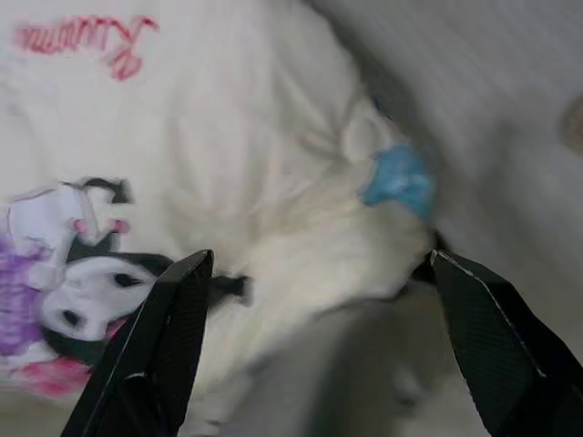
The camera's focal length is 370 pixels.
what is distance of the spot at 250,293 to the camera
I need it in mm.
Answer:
The camera is 266 mm from the spot at 250,293.
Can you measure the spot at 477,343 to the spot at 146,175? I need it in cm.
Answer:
21.9 cm or so.
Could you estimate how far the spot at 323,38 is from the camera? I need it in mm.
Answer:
The spot at 323,38 sits about 240 mm away.
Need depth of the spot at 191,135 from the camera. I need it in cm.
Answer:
Depth: 23.6 cm.
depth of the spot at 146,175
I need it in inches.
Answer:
Estimated at 9.7 in.
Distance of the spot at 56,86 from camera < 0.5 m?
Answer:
Yes.
